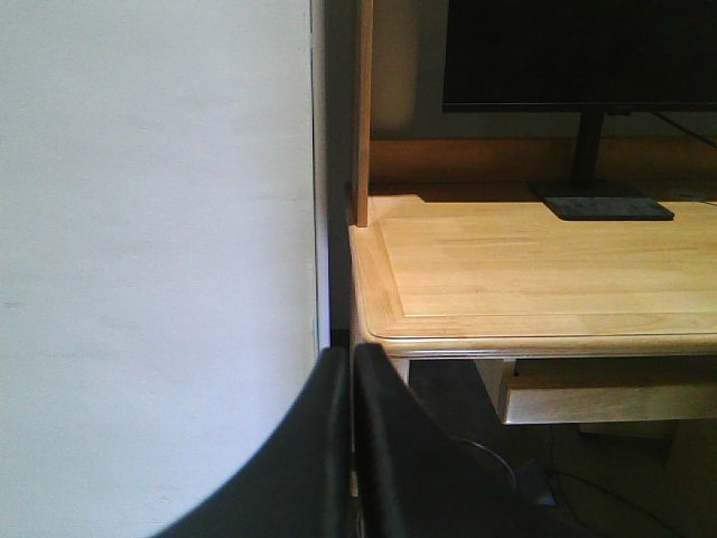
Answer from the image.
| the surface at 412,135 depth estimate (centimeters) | 106.8 |
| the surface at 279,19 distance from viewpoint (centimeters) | 69.3 |
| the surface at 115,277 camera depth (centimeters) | 82.4 |
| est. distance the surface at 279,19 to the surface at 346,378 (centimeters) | 67.3 |
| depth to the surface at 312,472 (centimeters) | 7.1 |
